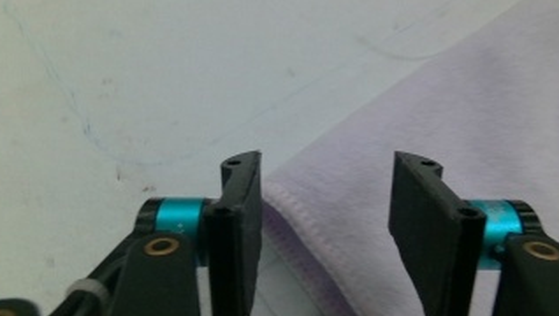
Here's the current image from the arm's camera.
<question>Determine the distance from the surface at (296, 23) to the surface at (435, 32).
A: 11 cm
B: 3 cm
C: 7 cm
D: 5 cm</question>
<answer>C: 7 cm</answer>
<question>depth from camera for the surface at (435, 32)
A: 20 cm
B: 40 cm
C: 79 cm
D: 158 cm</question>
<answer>A: 20 cm</answer>
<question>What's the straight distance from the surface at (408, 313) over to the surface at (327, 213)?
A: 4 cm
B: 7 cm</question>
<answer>A: 4 cm</answer>
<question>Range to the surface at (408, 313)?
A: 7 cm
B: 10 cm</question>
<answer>B: 10 cm</answer>
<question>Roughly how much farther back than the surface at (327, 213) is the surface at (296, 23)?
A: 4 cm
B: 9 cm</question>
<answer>B: 9 cm</answer>
